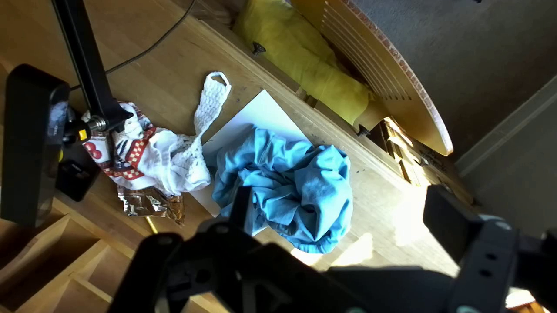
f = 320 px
Comparing how far pixel <95, 236> and pixel <19, 108> are from the camera, the nearer is pixel <19, 108>.
Pixel <378, 217> and pixel <351, 108> are 30.4 cm apart.
From where the picture was taken, pixel <417, 249> is about 62.6 cm away.
From the viewpoint of this photo, pixel <378, 217> is 61.5 cm away.
Measured point to point, pixel <19, 108> and pixel <361, 275> are 29.9 cm apart.
The scene depth at pixel <416, 50> is 126.4 cm.
Judging by eye, pixel <351, 108> is 80.1 cm from the camera.
The Euclidean distance from pixel <417, 249> to pixel <416, 50> measures 92.2 cm.
